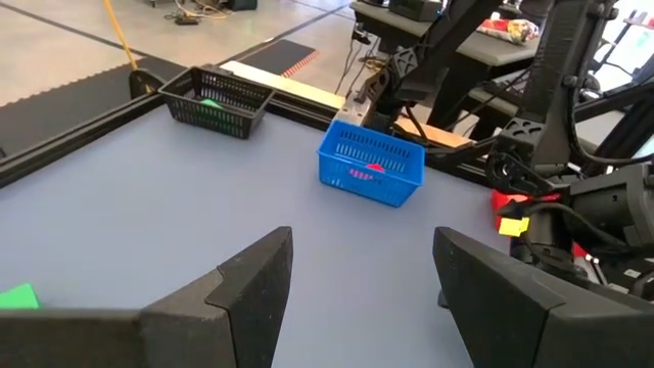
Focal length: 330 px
How far off is the surface at 473,185 from whoever took this picture? (Unit: inches)
=> 23.1
Give me the depth of the surface at 430,324. (Unit: inches)
=> 13.6
From where the camera stands, is the surface at 158,131 or the surface at 238,347 closer?
=> surface at 238,347
Say how far the surface at 158,131 is from the surface at 430,324. (Unit: inches)
=> 18.3
How much further away from here is the surface at 365,153 than the surface at 66,272? (Unit: inches)
=> 9.7
Estimate the camera's range to the surface at 344,284. (Unit: inches)
=> 14.3
What's the distance between the surface at 365,153 and the surface at 344,284? (Unit: inches)
=> 9.9
